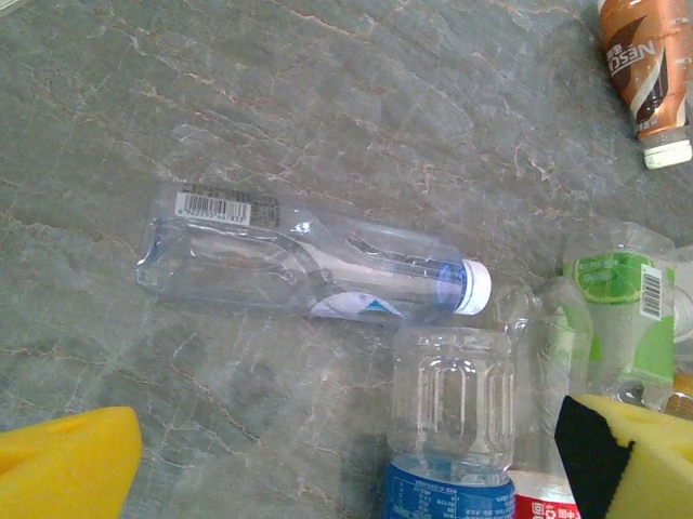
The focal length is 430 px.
To line up with the white cap at (x=478, y=296), the gripper should sidestep right.
Increasing the gripper's distance from the blue-labelled bottle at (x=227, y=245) requires a lateral move to the right.
